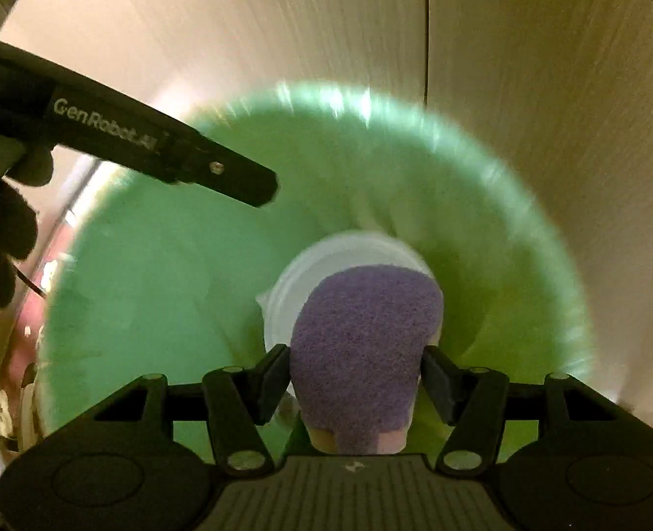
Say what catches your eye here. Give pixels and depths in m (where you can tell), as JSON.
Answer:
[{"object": "pale pink underside", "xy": [391, 441], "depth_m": 0.119}, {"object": "pale beige wood-grain floor", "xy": [595, 130], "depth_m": 0.141}, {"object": "shiny green plastic bag", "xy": [163, 278]}]

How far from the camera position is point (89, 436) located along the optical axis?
0.180 feet

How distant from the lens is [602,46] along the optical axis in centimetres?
10.8

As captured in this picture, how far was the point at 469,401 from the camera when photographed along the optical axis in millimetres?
75

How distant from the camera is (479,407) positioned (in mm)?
71

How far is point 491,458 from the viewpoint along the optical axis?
2.13 inches

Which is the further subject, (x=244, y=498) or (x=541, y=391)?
(x=541, y=391)

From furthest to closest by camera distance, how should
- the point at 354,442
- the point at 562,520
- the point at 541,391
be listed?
the point at 354,442 → the point at 541,391 → the point at 562,520

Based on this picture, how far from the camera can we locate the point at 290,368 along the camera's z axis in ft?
0.407

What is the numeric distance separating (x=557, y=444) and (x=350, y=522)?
1.59 inches

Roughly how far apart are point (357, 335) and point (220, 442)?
2.66 inches

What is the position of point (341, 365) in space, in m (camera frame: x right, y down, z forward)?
(0.005, 0.034, 0.119)

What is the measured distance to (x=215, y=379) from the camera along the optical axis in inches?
3.51

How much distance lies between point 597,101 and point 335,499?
0.195 meters

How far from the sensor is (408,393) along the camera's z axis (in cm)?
11.7

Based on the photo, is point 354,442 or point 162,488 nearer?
point 162,488

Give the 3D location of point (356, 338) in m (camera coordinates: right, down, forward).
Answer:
(0.010, 0.025, 0.121)

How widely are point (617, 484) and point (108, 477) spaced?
0.084 metres
